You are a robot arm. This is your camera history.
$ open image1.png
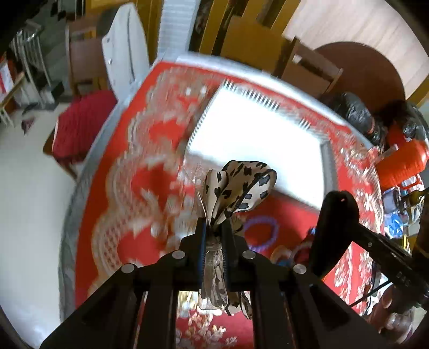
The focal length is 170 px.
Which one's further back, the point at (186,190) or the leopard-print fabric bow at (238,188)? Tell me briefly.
It would be the point at (186,190).
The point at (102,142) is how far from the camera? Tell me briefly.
Roughly 9.5 inches from the viewpoint.
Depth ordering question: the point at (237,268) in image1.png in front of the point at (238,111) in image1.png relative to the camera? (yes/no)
Yes
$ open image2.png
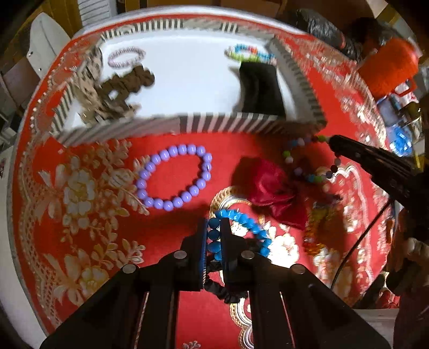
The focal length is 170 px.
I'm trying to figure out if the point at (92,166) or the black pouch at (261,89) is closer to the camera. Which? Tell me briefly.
Looks like the point at (92,166).
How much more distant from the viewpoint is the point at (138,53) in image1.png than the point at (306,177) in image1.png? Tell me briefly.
9.4 inches more distance.
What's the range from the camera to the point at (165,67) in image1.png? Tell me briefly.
Maybe 14.5 inches.
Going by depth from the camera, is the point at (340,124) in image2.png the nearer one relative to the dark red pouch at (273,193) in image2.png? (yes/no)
No
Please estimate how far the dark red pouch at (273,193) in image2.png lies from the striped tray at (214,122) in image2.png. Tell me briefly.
They're about 3.4 inches apart.
